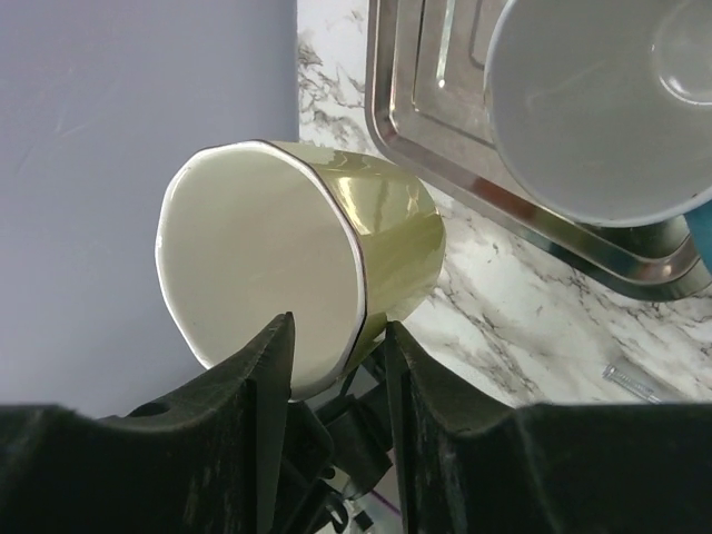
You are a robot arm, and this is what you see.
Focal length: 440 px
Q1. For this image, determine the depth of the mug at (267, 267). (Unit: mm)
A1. It's 182 millimeters away.

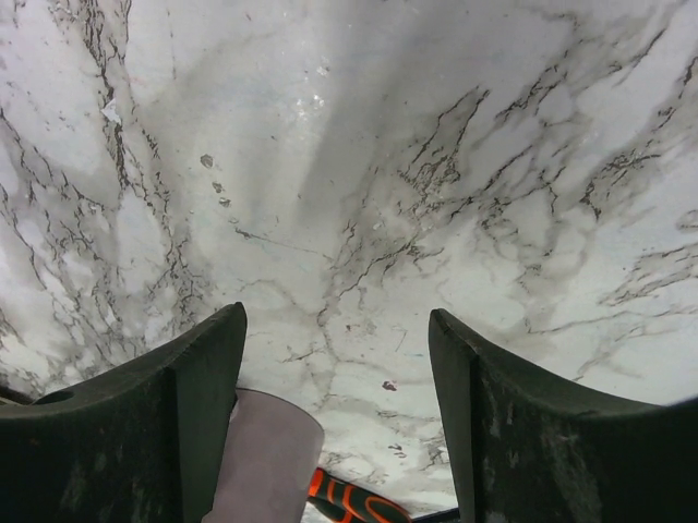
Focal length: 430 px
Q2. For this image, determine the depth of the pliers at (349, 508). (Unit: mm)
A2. It's 357 millimeters away.

